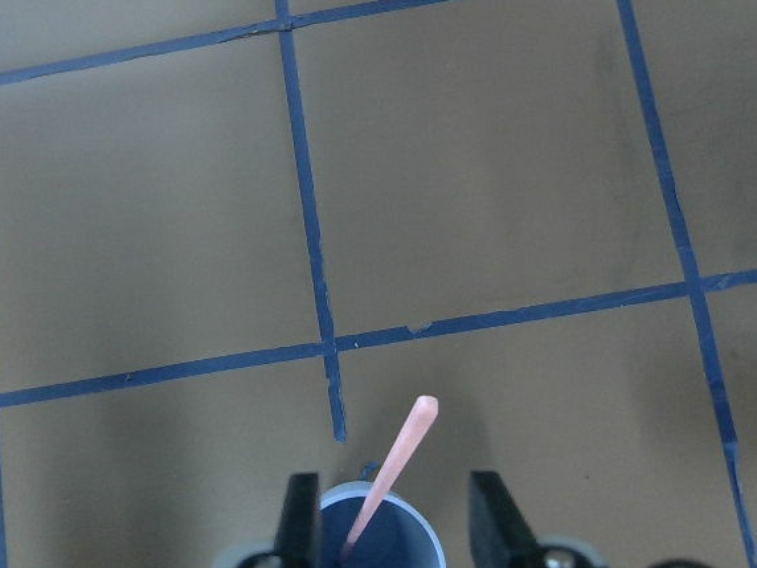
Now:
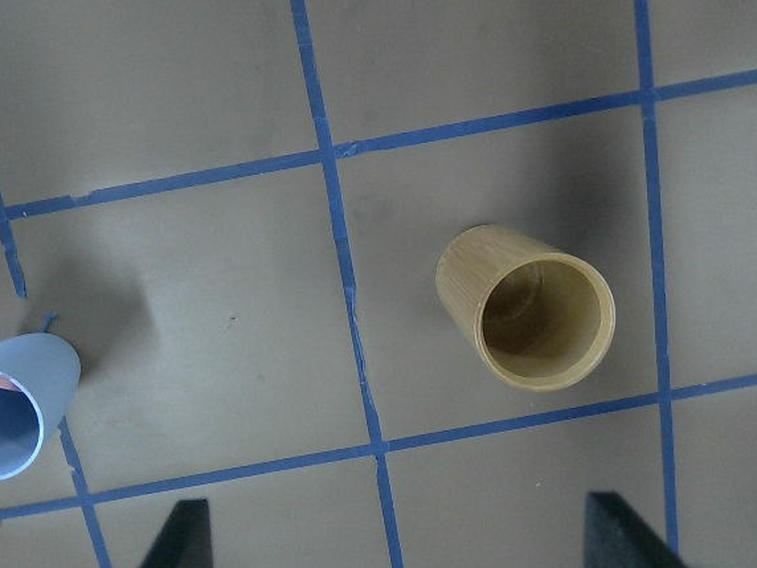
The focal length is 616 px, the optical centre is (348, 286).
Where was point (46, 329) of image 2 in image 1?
[366, 479]
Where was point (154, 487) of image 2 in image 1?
out of view
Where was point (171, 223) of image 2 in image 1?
[517, 359]
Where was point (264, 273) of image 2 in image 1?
[624, 421]
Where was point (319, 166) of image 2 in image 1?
[686, 299]
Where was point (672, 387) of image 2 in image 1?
out of view
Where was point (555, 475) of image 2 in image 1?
out of view
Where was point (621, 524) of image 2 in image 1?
on the gripper
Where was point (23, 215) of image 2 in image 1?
[354, 346]
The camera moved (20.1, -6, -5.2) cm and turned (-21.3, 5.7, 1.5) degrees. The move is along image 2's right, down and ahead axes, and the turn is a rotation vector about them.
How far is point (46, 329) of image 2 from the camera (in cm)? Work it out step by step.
Match in image 1: (366, 479)
Lens distortion: small
With the camera's turn undone = (366, 479) rotated by (21.3, -5.7, -1.5) degrees = (306, 244)
Shift in x = 306 - 46 = 260 px
Pixels from centre = 306 - 348 = -42 px
Depth = (focal length × move right - pixels from centre × move ahead) / shift = (616 × 20.1 - (-42) × (-5.2)) / 260 = (12381.6 - 218.4) / 260 = 12163.2 / 260 = 46.8 cm
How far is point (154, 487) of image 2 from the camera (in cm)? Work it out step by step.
Match in image 1: out of view, so can't triangulate
Depth ≈ 50.7 cm
